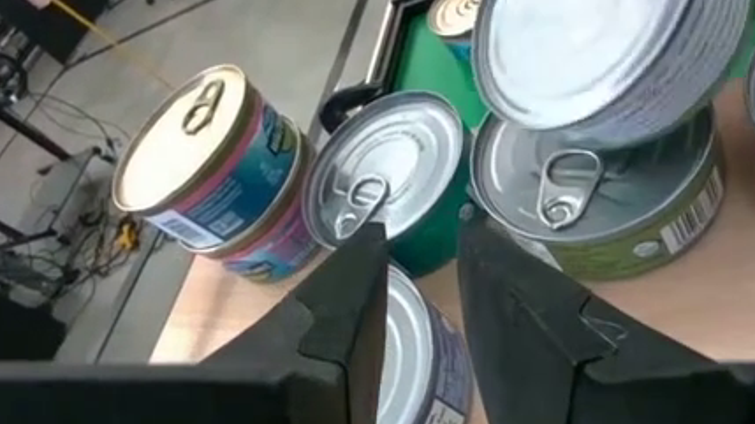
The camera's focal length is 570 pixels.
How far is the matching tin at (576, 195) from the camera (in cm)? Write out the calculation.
Real span ~ 8.0 cm
Opposite edges: (476, 200), (722, 188)
Apparent span = sqrt((722 - 476)**2 + (200 - 188)**2) = 246 px
Distance from the camera = focal length * real span / apparent span = 570 * 8.0 / 246 = 18.5 cm
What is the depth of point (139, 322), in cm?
206.5
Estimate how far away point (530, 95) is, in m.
0.180
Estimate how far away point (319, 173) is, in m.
0.277
